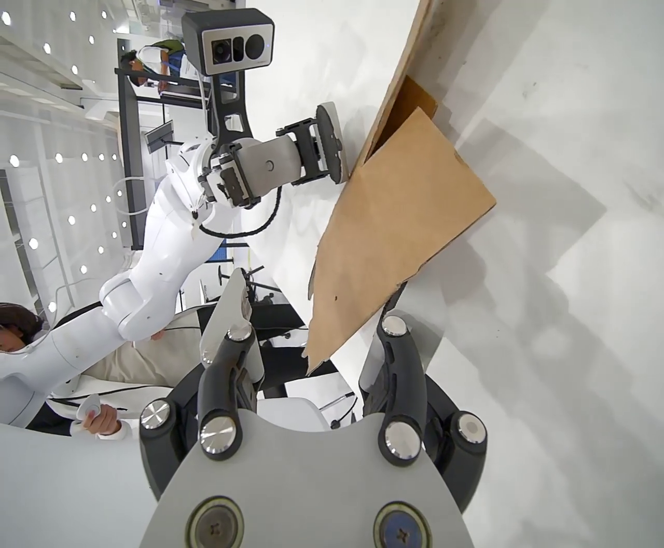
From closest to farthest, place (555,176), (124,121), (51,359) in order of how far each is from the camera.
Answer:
(555,176) → (51,359) → (124,121)

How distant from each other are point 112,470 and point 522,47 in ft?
1.617

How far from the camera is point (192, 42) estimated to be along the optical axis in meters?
0.175

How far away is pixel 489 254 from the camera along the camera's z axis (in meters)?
0.117

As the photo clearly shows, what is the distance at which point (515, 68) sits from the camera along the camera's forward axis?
0.320 feet

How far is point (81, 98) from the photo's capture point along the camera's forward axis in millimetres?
3955

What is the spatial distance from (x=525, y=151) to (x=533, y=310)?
6.8 centimetres

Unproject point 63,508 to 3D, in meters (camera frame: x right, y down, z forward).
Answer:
(-0.263, 0.252, 0.227)

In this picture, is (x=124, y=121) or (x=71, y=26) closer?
(x=124, y=121)

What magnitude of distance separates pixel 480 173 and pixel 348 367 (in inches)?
8.01

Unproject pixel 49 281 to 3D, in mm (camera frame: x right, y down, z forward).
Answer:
(-4296, 234, 3847)

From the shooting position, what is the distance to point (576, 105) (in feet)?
0.265

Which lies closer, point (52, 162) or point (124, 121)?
point (124, 121)

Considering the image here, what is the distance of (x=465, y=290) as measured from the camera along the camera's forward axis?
0.130m

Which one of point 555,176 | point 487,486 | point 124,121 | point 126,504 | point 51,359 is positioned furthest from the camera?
point 124,121

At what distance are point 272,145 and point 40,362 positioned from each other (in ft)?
1.709

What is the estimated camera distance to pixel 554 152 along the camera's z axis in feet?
0.293

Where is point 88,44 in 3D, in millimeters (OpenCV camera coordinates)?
(-3668, -3600, 3630)

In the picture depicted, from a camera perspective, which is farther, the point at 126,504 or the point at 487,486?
the point at 126,504

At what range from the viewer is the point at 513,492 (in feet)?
0.353

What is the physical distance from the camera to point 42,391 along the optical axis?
0.400m

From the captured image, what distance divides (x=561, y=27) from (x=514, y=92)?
0.027 metres

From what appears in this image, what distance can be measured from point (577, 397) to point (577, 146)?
9.5cm
